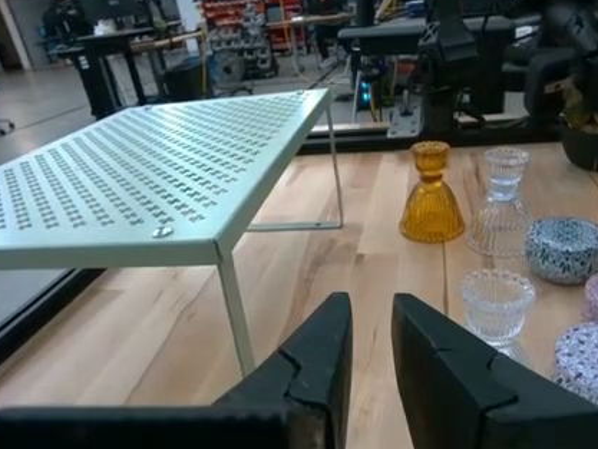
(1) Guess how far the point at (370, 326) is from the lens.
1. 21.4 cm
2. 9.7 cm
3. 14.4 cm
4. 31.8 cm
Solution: 4
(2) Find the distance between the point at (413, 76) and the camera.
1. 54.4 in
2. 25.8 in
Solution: 2
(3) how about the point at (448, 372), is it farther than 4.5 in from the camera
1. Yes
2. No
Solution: 2
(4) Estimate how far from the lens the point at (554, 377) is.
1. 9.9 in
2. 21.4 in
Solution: 1
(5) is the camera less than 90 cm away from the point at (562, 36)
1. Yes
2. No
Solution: 1
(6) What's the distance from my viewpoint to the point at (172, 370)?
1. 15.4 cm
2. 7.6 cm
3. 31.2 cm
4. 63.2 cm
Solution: 3
